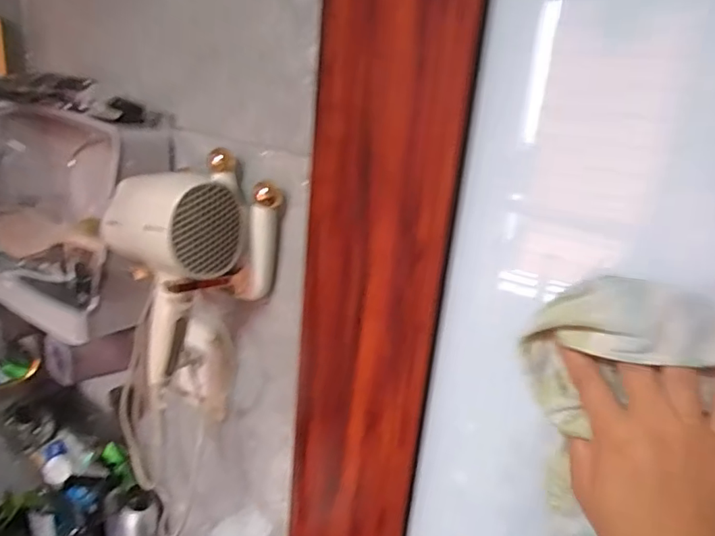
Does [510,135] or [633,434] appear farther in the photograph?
[510,135]

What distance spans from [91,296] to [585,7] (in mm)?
2636

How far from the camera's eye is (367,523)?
532 millimetres

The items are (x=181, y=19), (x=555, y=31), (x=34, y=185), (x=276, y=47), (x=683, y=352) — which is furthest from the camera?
(x=555, y=31)

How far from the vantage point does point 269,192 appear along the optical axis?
0.526 meters

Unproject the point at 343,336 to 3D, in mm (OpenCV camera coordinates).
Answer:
(-13, 65, 504)

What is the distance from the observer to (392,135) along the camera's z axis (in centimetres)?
42.1

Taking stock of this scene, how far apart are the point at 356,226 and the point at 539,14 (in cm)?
238.9

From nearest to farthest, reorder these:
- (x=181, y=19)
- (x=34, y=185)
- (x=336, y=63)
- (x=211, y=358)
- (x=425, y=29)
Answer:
(x=425, y=29), (x=336, y=63), (x=181, y=19), (x=211, y=358), (x=34, y=185)

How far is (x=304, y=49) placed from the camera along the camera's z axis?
47.7 cm

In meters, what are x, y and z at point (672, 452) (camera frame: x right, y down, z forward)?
(0.187, 0.110, 0.308)

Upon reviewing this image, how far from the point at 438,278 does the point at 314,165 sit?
16.5 cm

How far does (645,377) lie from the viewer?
32.3cm

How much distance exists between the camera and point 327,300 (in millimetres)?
518

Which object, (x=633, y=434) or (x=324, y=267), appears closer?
(x=633, y=434)

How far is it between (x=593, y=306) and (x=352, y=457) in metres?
0.294

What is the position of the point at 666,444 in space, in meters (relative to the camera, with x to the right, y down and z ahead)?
(0.184, 0.105, 0.310)

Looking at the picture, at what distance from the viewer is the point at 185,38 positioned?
23.47 inches

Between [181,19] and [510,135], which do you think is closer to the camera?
[181,19]

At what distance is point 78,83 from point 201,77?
0.497 ft

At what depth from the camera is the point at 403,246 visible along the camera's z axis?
431 mm

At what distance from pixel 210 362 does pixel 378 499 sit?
273 millimetres

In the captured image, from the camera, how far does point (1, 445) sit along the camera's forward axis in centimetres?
94.5
